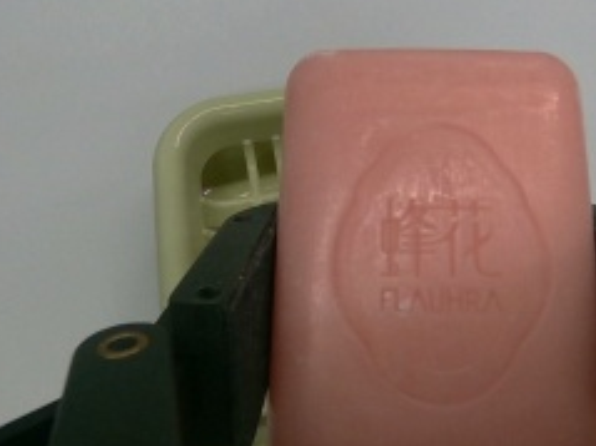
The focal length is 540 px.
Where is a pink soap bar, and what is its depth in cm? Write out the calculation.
Position in the image: (440, 407)
Endpoints: (278, 280), (594, 280)
Span in pixels = 594 - 278 = 316 px
Physical span ≈ 4.8 cm
Distance = focal length × physical span / span in pixels = 540 × 4.8 / 316 = 8.2 cm
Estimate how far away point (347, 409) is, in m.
0.076
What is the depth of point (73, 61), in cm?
19.4
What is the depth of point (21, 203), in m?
0.173
